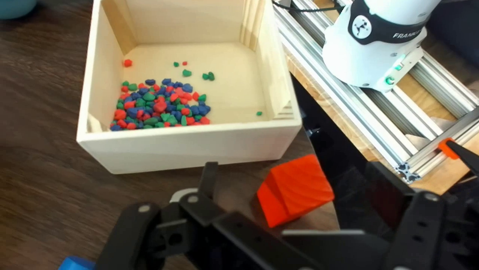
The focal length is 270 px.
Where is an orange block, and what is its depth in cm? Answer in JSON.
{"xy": [295, 190], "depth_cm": 16.1}
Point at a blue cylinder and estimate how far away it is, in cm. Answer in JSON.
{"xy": [17, 10], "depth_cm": 25.0}
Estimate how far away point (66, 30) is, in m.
0.264
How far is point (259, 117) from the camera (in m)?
0.240
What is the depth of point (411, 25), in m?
0.436
